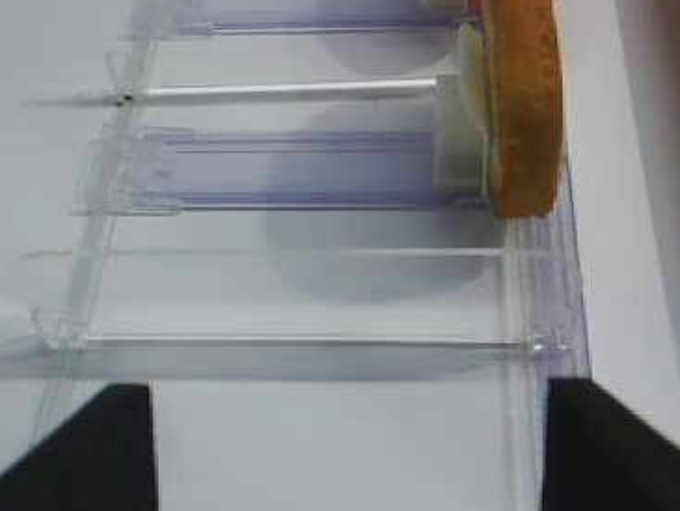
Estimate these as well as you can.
Estimate the distance between the camera and the spot at pixel (559, 267). Roughly is fine.
The spot at pixel (559, 267) sits about 33 cm away.
Estimate the distance between the camera and the spot at pixel (170, 437). Roughly is fine.
The spot at pixel (170, 437) sits about 30 cm away.
Estimate the distance between the camera and the spot at pixel (224, 187). Roughly is fine.
The spot at pixel (224, 187) sits about 36 cm away.
Estimate the distance between the camera and the spot at pixel (116, 359). Roughly is fine.
The spot at pixel (116, 359) sits about 32 cm away.
Estimate the distance between the camera and the spot at pixel (118, 262). Roughly is fine.
The spot at pixel (118, 262) sits about 34 cm away.
Estimate the distance between the camera and the spot at pixel (177, 364). Roughly is fine.
The spot at pixel (177, 364) sits about 32 cm away.
